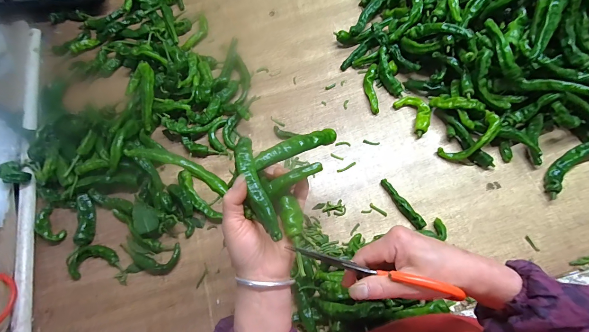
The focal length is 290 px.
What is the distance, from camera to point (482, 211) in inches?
20.53

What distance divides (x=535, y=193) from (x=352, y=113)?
368 millimetres

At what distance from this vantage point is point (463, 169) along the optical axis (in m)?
0.55

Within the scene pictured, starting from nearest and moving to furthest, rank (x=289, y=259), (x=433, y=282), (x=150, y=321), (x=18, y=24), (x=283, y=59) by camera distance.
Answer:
(x=433, y=282) → (x=289, y=259) → (x=150, y=321) → (x=283, y=59) → (x=18, y=24)

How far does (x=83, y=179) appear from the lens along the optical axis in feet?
1.78

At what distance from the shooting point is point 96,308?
506 mm

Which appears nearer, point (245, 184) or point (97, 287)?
point (245, 184)

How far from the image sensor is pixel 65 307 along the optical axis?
512 mm

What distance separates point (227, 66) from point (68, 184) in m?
0.39

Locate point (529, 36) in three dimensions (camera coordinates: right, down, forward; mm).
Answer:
(413, -228, 510)

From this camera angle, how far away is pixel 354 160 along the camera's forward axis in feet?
1.87

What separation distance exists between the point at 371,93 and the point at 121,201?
0.54 meters

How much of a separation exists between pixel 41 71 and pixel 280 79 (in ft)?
1.83

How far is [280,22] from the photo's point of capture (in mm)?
705

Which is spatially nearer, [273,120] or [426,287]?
[426,287]

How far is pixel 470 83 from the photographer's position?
54.0cm

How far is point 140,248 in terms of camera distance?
53.4 cm

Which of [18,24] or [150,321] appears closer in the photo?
[150,321]

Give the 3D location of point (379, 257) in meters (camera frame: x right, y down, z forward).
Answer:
(0.086, 0.093, 0.296)

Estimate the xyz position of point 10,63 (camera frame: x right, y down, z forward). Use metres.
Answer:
(-0.702, -0.254, 0.717)

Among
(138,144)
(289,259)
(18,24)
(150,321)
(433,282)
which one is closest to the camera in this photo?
(433,282)

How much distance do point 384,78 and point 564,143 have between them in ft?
1.17

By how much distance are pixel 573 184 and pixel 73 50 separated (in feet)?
3.60
